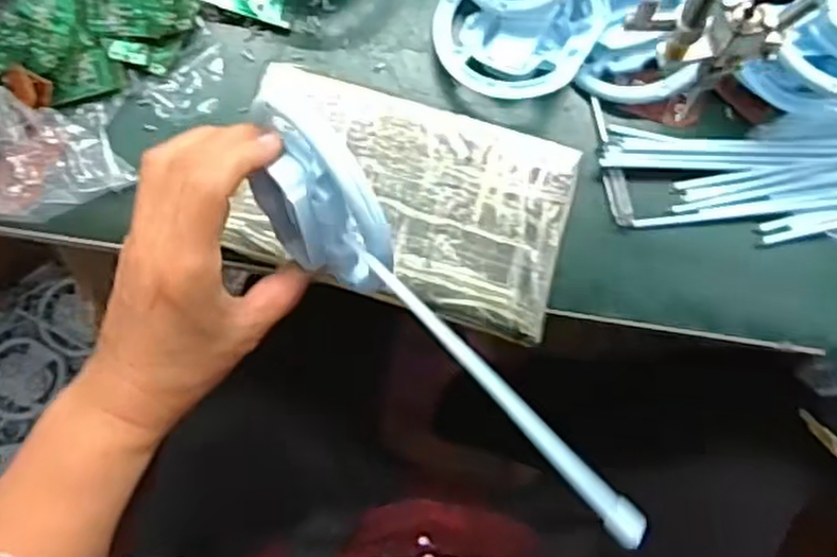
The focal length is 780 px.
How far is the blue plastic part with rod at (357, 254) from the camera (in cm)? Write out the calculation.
Edges: (262, 85), (632, 549)
Actual size ≈ 24.3 cm
Apparent size = √((632 - 262)² + (549 - 85)²) = 593 px
Distance from the camera = focal length · actual size / apparent size = 780 · 24.3 / 593 = 32.0 cm
